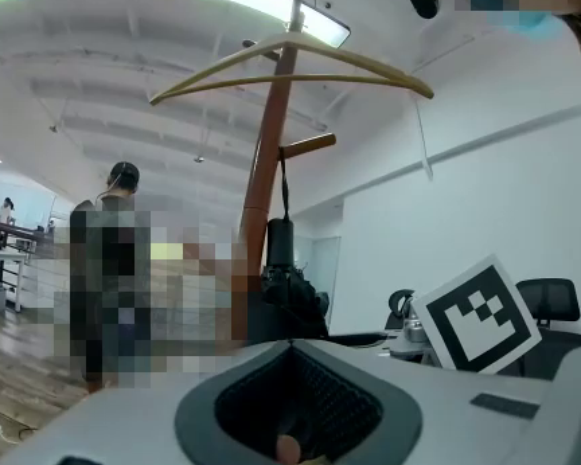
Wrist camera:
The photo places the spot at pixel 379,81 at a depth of 0.24 m.
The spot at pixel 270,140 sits 0.26 m from the camera.
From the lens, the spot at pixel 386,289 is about 1.51 m away.
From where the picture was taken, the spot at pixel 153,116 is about 2.82 m away.
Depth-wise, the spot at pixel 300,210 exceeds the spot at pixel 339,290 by 1.08 m.
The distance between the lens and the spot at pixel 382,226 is 1.71 m.
